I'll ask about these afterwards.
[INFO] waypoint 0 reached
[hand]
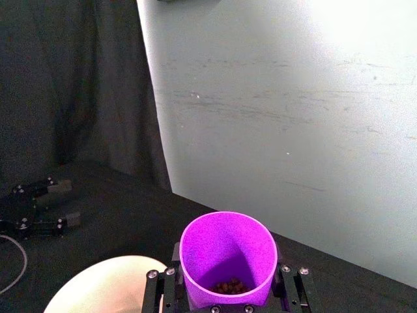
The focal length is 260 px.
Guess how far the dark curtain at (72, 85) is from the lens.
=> Its depth is about 801 mm.
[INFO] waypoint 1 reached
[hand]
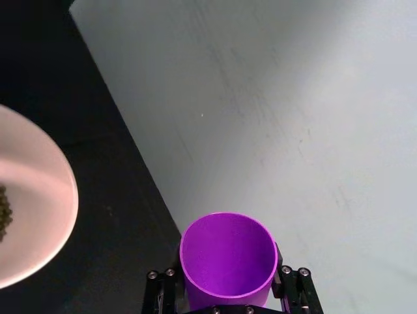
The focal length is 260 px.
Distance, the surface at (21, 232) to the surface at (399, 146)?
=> Roughly 718 mm in a straight line.
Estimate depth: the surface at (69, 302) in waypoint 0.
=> 282 mm, roughly.
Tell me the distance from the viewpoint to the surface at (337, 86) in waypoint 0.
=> It's roughly 595 mm from the lens.
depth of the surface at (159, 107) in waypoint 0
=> That's 1004 mm.
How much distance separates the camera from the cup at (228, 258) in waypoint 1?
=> I'd estimate 168 mm.
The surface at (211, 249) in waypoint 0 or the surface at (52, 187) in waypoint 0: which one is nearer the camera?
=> The surface at (211, 249) in waypoint 0 is the nearer one.
